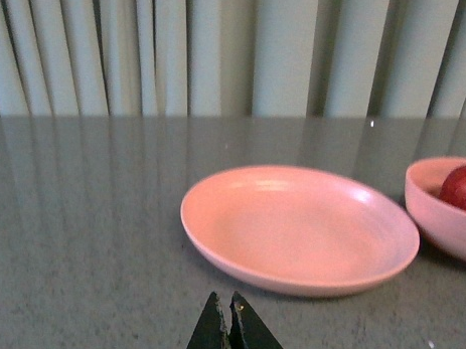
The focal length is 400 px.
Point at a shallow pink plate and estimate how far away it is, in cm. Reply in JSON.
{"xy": [298, 231], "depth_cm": 35.9}
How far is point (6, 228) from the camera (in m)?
0.37
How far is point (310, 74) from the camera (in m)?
0.68
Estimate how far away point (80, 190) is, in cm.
44.5
